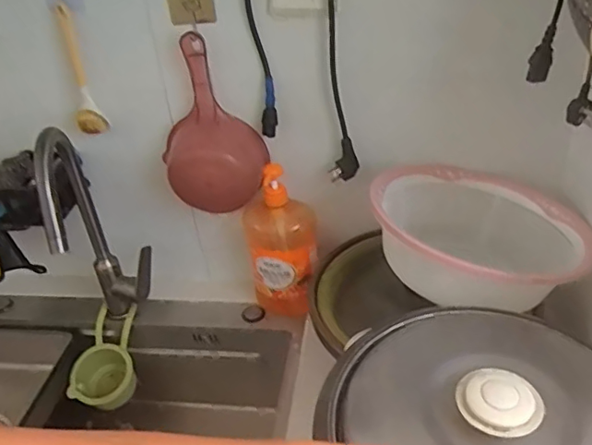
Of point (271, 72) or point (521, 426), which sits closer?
point (521, 426)

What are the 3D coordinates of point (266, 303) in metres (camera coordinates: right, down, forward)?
(-0.051, 0.138, 0.967)

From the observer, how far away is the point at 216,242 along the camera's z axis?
983 millimetres

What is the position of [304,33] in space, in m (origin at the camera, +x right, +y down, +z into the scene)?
(0.012, -0.267, 0.799)

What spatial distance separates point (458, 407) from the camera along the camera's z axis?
46.4 cm

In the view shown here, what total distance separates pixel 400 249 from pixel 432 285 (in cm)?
6.3

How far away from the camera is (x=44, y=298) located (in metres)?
1.057

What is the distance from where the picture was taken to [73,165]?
0.857 meters

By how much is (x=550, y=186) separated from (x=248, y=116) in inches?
19.04

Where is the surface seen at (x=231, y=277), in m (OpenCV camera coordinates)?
(-0.116, 0.100, 1.025)

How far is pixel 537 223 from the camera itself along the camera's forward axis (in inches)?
32.82

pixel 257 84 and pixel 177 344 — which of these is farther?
pixel 177 344

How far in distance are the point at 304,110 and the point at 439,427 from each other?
52.6 cm

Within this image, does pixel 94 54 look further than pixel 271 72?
Yes

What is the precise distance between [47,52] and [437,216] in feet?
2.252

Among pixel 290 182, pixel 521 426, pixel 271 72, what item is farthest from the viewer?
pixel 290 182

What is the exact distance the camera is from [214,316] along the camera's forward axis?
38.31 inches

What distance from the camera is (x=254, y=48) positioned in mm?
837

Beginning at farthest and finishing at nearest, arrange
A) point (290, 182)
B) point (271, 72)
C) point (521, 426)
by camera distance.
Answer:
point (290, 182) > point (271, 72) > point (521, 426)

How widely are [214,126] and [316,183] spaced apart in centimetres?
19.0

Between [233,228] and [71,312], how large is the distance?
0.341m

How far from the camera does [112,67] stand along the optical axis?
3.254 ft

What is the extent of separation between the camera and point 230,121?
0.857m
